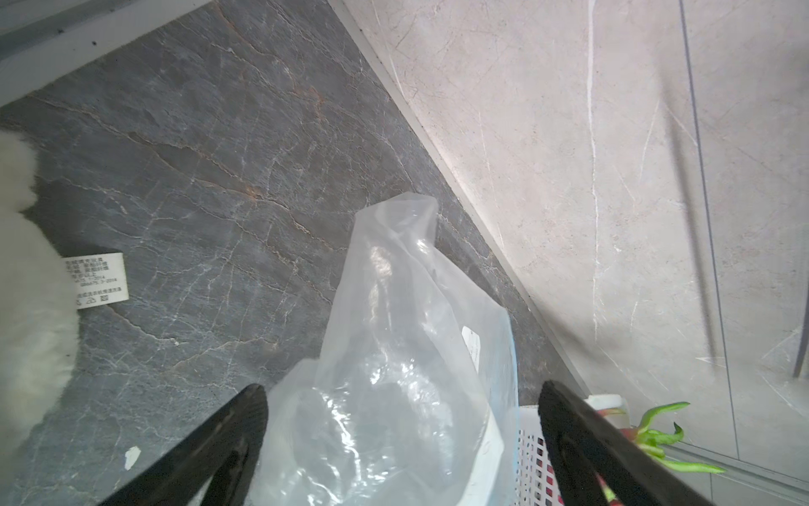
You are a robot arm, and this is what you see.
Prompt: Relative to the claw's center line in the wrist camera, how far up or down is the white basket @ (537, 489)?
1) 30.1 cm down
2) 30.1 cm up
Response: 1

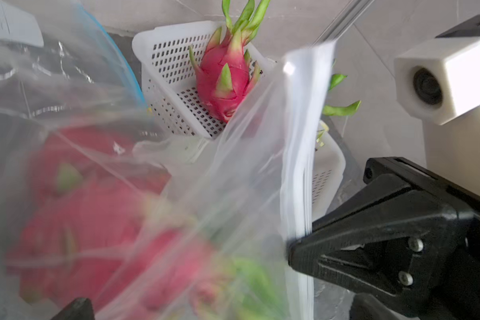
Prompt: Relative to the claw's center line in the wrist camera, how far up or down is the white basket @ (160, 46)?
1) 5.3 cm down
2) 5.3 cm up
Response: 2

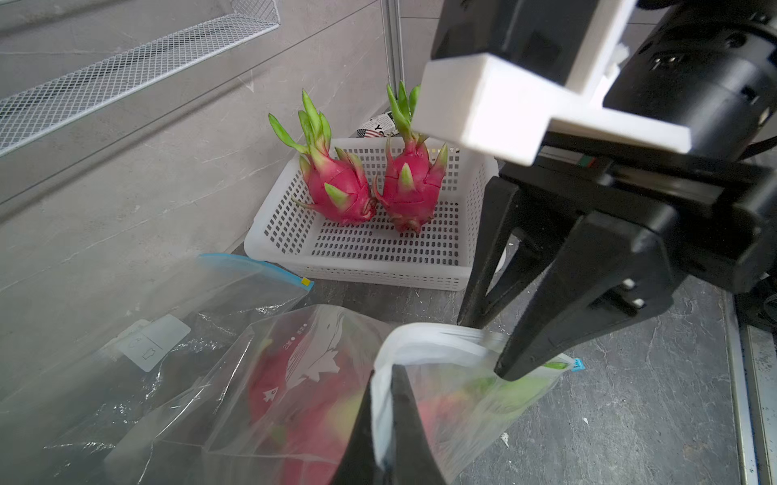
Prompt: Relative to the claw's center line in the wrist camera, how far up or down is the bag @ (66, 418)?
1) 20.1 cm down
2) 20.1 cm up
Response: 1

